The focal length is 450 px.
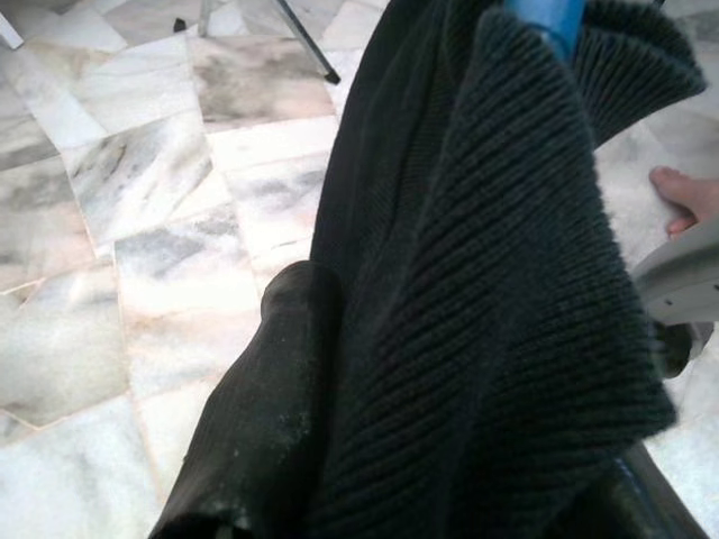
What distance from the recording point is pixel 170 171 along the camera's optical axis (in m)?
0.905

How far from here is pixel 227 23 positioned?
1073mm

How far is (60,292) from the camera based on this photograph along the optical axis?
80.2 centimetres

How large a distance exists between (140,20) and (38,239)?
0.611 m

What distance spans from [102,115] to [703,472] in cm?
128.3

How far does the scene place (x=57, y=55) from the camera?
1049mm

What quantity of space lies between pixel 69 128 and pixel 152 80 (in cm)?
20.6

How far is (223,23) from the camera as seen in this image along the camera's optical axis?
1073 mm

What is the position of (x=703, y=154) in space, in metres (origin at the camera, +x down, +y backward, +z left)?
(-0.244, -0.902, -0.695)

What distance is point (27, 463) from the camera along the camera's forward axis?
2.229ft

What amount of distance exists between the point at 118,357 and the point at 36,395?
136mm

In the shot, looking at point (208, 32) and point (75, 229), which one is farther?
point (208, 32)

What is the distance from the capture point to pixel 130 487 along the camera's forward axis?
65.9cm

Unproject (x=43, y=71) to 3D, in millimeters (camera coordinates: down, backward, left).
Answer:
(-471, -1030, 734)

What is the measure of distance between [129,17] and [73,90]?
0.251 m

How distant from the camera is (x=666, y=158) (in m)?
0.903

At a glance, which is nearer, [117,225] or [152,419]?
[152,419]

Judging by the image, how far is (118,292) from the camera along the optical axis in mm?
799

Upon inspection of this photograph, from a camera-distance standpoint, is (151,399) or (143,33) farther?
(143,33)

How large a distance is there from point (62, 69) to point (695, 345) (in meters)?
1.290

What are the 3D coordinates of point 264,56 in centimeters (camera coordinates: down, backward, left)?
(-50.0, -102.4, 22.0)

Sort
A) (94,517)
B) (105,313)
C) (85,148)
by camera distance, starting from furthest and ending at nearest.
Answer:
1. (85,148)
2. (105,313)
3. (94,517)

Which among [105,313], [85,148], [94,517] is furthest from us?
[85,148]
